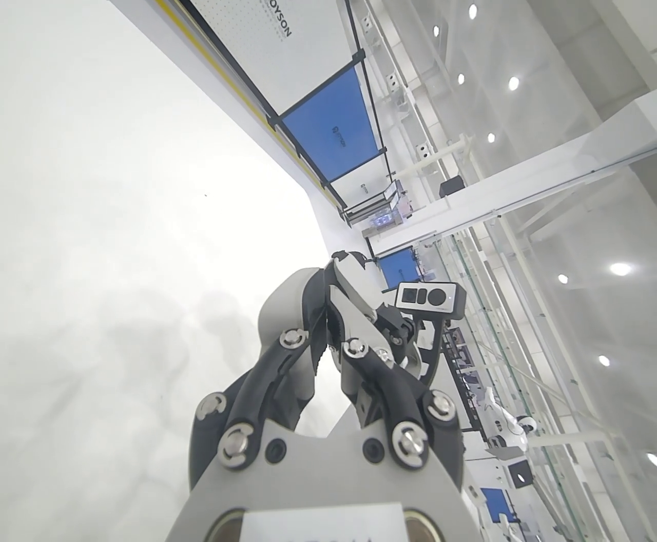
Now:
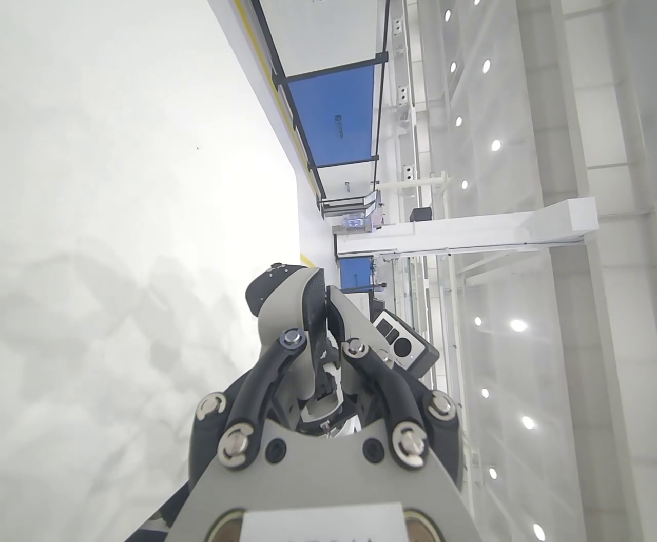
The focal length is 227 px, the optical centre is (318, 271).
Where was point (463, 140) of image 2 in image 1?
[472, 94]
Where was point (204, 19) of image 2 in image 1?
[187, 92]
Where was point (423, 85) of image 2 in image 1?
[410, 63]
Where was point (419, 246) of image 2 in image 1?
[460, 219]
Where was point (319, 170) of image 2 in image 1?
[333, 184]
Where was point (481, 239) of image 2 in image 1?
[533, 188]
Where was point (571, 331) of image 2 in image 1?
out of view
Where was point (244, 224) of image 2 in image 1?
[270, 251]
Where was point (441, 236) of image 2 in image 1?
[482, 200]
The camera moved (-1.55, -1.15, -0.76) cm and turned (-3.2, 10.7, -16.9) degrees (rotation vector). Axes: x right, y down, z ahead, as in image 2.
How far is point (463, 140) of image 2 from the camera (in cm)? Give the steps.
Same point in image 1: (472, 94)
Lens distortion: small
With the camera's turn undone = (472, 94) rotated by (3.2, -10.7, 16.9) degrees = (462, 139)
Parallax in x = 462 - 463 = -1 px, too small to triangulate
Depth by eye: about 368.9 cm
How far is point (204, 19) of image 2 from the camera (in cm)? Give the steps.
Same point in image 1: (187, 92)
Lens distortion: small
With the camera's turn undone = (187, 92) rotated by (3.2, -10.7, 16.9) degrees = (188, 4)
Parallax in x = 188 - 204 = -16 px
Pixels from centre = 188 - 318 = -130 px
Depth = (focal length * move right - pixels from centre * move ahead) / parallax = (227 * (-1.55) - (-130) * (-0.76)) / (-16) = (-351.85 - 98.8) / (-16) = -450.65 / (-16) = 28.2 cm
